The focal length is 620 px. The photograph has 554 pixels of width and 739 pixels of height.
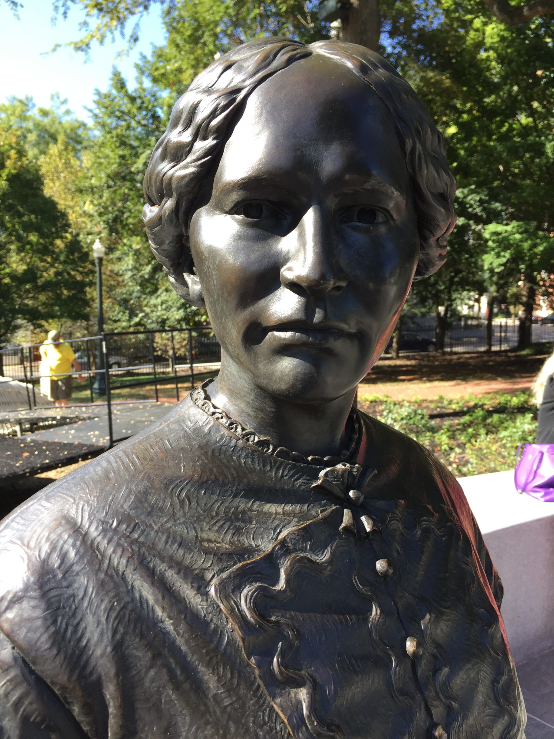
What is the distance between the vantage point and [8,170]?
2047cm

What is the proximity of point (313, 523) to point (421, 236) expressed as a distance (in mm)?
602

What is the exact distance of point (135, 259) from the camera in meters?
16.2

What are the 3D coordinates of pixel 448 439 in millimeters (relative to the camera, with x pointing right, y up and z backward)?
(2378, -969, -8547)

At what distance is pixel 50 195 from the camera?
24.7 metres

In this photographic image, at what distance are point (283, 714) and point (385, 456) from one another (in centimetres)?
58

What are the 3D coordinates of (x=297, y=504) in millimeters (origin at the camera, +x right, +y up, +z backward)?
(37, -243, -1107)

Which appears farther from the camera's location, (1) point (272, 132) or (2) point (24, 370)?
(2) point (24, 370)

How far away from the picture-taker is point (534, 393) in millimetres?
6293

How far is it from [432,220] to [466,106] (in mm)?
12785

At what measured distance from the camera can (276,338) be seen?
1006 millimetres

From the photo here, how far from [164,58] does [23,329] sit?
18182mm

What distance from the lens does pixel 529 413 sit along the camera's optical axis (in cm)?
977

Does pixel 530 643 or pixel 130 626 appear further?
pixel 530 643

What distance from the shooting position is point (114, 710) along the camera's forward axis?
89 centimetres

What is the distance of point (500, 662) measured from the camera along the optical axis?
1214 mm

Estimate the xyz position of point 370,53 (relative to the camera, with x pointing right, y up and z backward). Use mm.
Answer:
(178, 600, -1170)

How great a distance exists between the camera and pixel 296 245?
0.98m

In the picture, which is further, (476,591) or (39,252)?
(39,252)

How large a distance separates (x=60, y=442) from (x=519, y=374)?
40.8 ft

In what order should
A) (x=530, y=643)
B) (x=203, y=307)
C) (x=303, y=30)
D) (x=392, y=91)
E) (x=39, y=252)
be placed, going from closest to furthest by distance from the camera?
(x=392, y=91) < (x=203, y=307) < (x=530, y=643) < (x=303, y=30) < (x=39, y=252)

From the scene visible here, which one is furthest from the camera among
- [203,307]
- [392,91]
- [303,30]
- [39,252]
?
[39,252]

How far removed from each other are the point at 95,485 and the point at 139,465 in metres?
0.08
